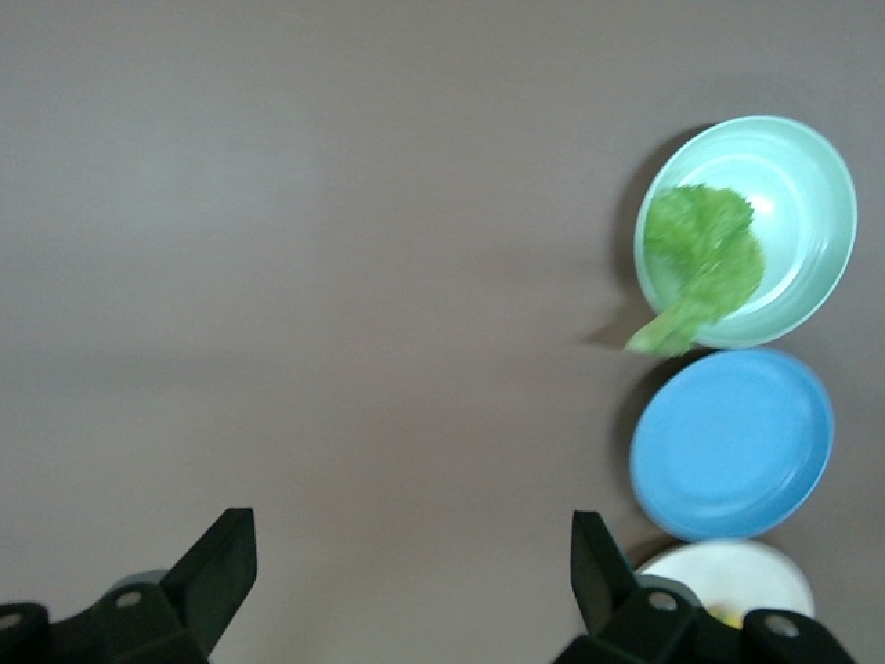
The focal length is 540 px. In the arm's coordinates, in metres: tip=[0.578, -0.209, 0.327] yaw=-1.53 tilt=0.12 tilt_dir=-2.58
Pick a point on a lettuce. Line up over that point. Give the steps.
Lettuce: pixel (705, 255)
Going straight down, the gripper lands at: (414, 337)
Error right in the image ≈ 0.262 m
Error up in the image ≈ 0.069 m
Image right, in the arm's axes = (cos(yaw), sin(yaw)) = (cos(-1.53), sin(-1.53)) = (0.041, -0.999)
Image up, in the arm's axes = (-sin(yaw), cos(yaw)) = (0.999, 0.041)
Move = error right · image right + error up · image up = 0.262 · (0.041, -0.999) + 0.069 · (0.999, 0.041) = (0.080, -0.259) m
New position = tip + move = (0.578, -0.209) + (0.080, -0.259) = (0.658, -0.468) m
Length of the move = √(0.080² + (-0.259)²) = 0.271 m
Lined up to begin with (within 0.02 m)? 0.271 ≥ 0.02, so no
